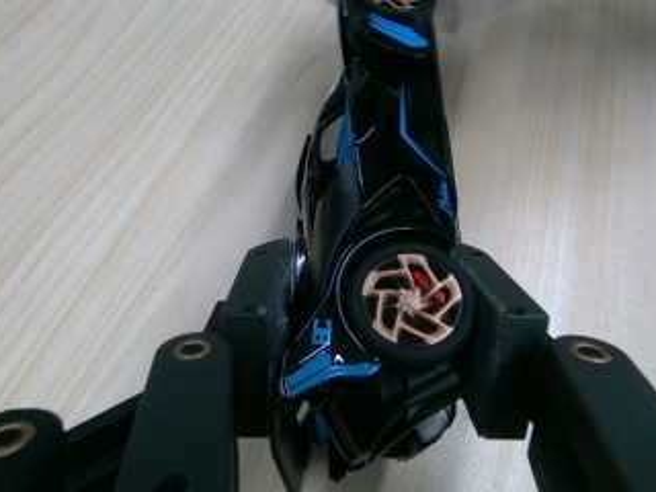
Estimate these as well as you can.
<question>What's the camera's distance to the surface at column 458, row 355? Reply in plain English.</question>
<answer>About 78 mm from the camera.</answer>
<question>Camera-wise, the surface at column 611, row 304 or the surface at column 400, row 72, which is closer? Reply in plain English.</question>
<answer>It looks like the surface at column 400, row 72 is nearer.</answer>
<question>Checking: how far is the black toy car at column 382, row 175 from my camera right now? Reply in plain English.</question>
<answer>It's roughly 88 mm from the lens.</answer>
<question>Find the depth of the surface at column 644, row 197. Reply in plain English.</question>
<answer>167 mm from the camera.</answer>
<question>If I drew a straight line from the surface at column 611, row 304 to the black toy car at column 382, row 175, how long would it be? Reply in plain English.</question>
<answer>I get 106 mm.</answer>
